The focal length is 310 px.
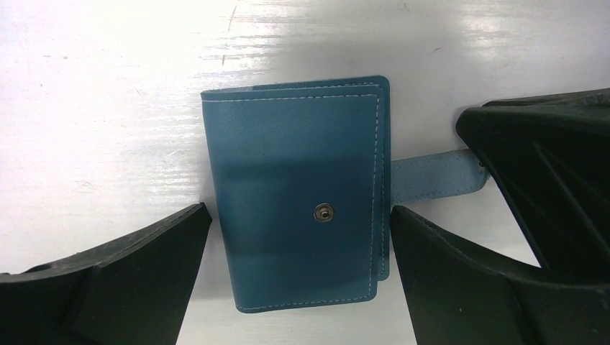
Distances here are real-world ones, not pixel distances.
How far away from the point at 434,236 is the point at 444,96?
70 mm

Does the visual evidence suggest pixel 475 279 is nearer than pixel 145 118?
Yes

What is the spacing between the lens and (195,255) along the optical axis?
13.3cm

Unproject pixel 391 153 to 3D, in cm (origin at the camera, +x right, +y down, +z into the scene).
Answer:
(3.9, -1.1, 14.7)

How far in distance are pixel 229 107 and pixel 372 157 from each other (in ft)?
0.205

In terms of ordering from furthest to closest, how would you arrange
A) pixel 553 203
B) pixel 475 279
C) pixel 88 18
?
pixel 88 18, pixel 553 203, pixel 475 279

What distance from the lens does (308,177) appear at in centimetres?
13.3

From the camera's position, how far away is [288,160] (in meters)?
0.130

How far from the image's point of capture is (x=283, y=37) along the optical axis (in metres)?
0.130

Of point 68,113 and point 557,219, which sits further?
point 68,113

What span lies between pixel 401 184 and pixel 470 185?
35 mm

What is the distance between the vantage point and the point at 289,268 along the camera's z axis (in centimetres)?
14.6

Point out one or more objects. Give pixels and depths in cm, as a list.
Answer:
- card holder [298,201]: 13.6 cm

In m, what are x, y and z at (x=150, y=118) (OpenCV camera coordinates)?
(-0.071, -0.026, 0.138)

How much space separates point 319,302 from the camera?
0.154 metres

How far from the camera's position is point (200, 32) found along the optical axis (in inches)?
5.04

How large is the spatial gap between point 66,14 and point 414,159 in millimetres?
160

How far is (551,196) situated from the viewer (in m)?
0.104
